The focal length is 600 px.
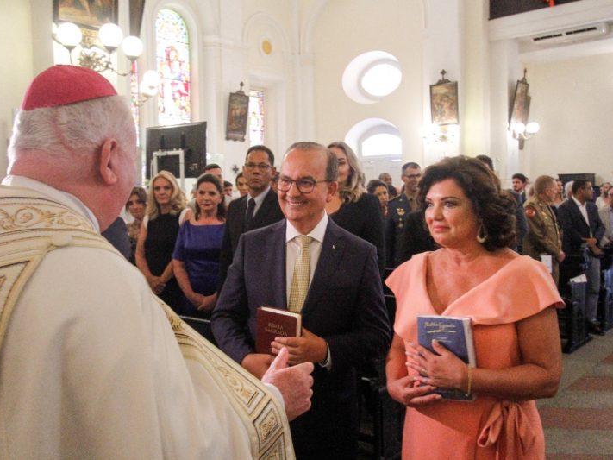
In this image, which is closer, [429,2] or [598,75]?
[429,2]

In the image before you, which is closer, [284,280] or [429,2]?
[284,280]

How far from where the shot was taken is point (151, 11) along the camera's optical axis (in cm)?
1328

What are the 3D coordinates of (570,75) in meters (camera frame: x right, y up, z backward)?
(7.89, 4.62, -18.18)

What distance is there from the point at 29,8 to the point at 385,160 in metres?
11.2

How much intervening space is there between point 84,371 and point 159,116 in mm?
13392

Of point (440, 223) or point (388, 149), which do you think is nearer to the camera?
point (440, 223)

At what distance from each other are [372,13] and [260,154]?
44.2ft

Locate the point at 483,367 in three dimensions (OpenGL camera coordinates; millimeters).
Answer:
(596, -462, -2044)

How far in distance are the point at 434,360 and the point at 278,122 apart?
609 inches

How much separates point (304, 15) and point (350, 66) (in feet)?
6.50

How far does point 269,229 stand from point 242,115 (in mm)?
12608

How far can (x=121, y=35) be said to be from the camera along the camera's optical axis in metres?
7.65

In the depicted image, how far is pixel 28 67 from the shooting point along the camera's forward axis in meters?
7.80

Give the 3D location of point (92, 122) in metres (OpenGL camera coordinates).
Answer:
(-0.49, 0.25, -1.36)

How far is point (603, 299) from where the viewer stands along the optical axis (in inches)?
304

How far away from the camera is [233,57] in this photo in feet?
48.7

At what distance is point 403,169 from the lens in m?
7.20

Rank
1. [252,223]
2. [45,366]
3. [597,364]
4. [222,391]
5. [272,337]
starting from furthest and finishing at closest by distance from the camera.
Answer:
[597,364] → [252,223] → [272,337] → [222,391] → [45,366]

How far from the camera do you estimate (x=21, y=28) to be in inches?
303

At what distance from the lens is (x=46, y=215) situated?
48.5 inches

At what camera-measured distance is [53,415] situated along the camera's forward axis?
44.2 inches

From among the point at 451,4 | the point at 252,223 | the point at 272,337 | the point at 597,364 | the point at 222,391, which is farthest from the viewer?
the point at 451,4
